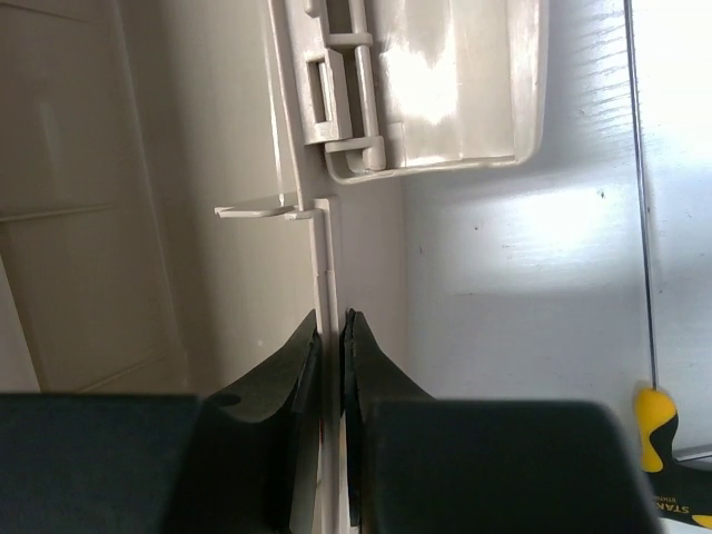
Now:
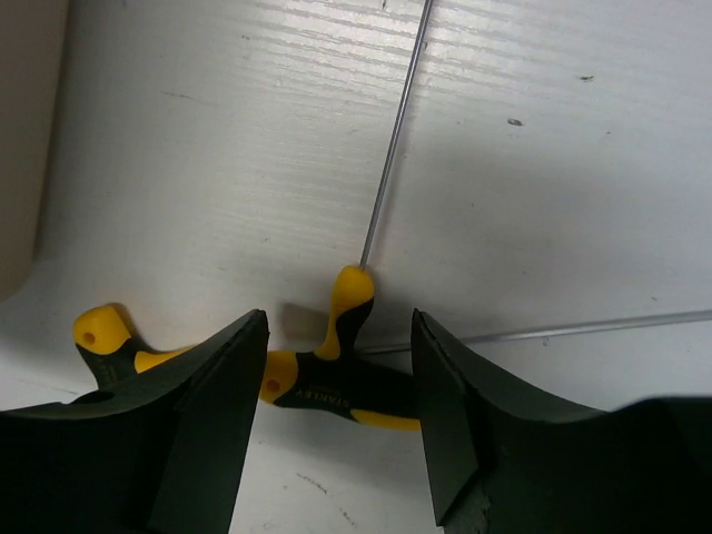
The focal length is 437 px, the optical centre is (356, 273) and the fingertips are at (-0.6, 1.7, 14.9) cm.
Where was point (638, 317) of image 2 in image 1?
out of view
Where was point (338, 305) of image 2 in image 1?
[646, 424]
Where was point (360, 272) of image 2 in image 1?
[656, 393]
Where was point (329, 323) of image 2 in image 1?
[642, 439]
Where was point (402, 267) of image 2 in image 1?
[691, 380]
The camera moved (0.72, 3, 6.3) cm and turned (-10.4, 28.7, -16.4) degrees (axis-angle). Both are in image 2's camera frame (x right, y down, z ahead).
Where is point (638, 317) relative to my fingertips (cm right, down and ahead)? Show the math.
Same point in image 1: out of view, so can't triangulate
Estimated depth ≈ 14.3 cm
Right of the camera = (x - centre x) * depth / focal length = (638 - 356) * 14.3 / 437 = 9.2 cm
Down from the camera = (y - centre y) * depth / focal length = (317 - 273) * 14.3 / 437 = 1.4 cm
Offset = (right, down, depth) - fingertips = (9.2, 1.4, 14.3) - (-0.6, 1.7, 14.9) = (9.8, -0.3, -0.6) cm
Would the fingertips close on that exact spot? no
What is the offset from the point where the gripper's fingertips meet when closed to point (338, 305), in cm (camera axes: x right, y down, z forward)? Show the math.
Same point in image 1: (646, 424)
Lens distortion: small
With the camera's turn undone = (646, 424) rotated by (10.4, -28.7, 16.4) degrees = (357, 357)
Disparity in y = 357 - 305 = 52 px
Pixels from centre = 357 - 273 = 84 px
Depth = (focal length * move down - pixels from centre * move ahead) / disparity = (437 * 3 - 84 * 6.3) / 52 = (1311 - 529.2) / 52 = 781.8 / 52 = 15.0 cm
Right of the camera = (x - centre x) * depth / focal length = (338 - 356) * 15.0 / 437 = -0.6 cm
Down from the camera = (y - centre y) * depth / focal length = (305 - 273) * 15.0 / 437 = 1.1 cm
Offset = (right, down, depth) - fingertips = (-0.6, 1.1, 15.0) - (-0.6, 1.7, 14.9) = (0.0, -0.6, 0.1) cm
Would the fingertips close on that exact spot? yes
